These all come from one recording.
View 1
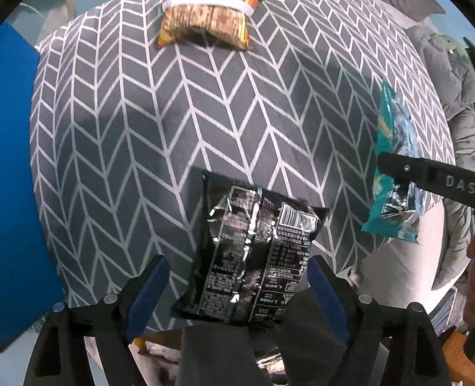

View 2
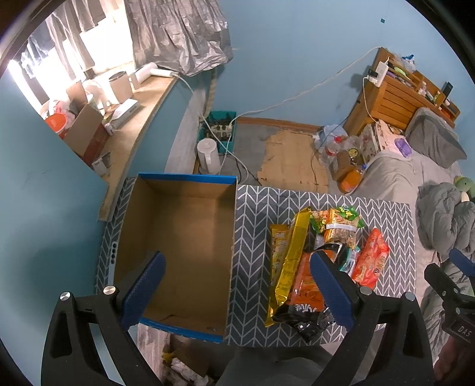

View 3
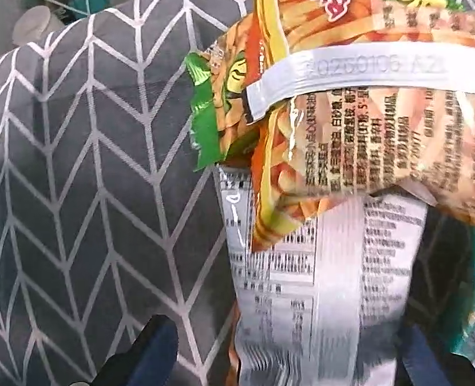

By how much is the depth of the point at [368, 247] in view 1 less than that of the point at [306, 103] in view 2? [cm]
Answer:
102.2 cm.
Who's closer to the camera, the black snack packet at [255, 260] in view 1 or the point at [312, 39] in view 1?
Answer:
The black snack packet at [255, 260] in view 1.
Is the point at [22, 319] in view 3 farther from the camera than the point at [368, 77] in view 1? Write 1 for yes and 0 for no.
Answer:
0
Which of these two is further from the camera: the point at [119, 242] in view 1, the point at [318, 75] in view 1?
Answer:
The point at [318, 75] in view 1.
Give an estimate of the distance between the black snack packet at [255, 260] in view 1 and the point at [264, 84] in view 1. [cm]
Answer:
Approximately 14.0 cm.
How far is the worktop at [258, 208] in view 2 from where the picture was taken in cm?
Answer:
Approximately 43.8 cm.
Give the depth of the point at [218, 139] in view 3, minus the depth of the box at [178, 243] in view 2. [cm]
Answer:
-29.8 cm.
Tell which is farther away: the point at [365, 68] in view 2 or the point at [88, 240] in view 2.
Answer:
The point at [365, 68] in view 2.
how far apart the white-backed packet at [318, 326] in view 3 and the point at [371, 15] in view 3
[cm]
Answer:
Approximately 8.3 cm.
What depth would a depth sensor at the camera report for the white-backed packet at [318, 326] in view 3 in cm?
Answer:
Approximately 9.5 cm.
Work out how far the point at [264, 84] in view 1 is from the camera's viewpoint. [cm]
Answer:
Approximately 15.6 cm.
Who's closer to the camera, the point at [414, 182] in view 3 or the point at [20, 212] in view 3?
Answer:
The point at [414, 182] in view 3.
